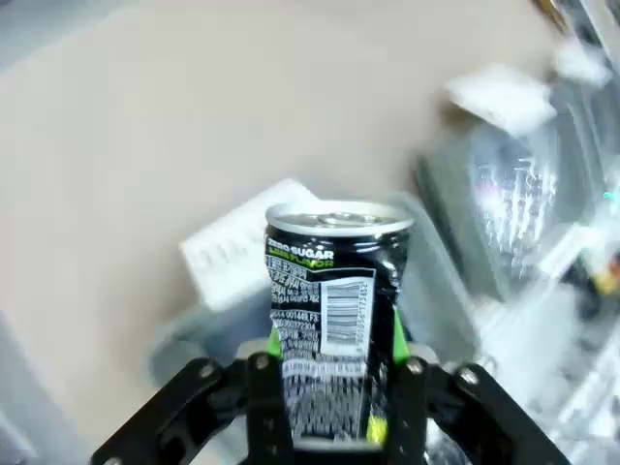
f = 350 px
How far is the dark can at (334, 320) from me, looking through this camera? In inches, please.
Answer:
Around 4.2 inches.
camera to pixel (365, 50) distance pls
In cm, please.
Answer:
Depth: 40.1 centimeters.
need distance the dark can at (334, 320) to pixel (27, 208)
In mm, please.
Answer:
Estimated: 359 millimeters.
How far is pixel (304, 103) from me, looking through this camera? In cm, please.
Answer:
Roughly 37.9 centimeters.
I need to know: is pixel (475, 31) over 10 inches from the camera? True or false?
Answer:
True
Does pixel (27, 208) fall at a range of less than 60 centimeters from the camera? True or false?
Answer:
True
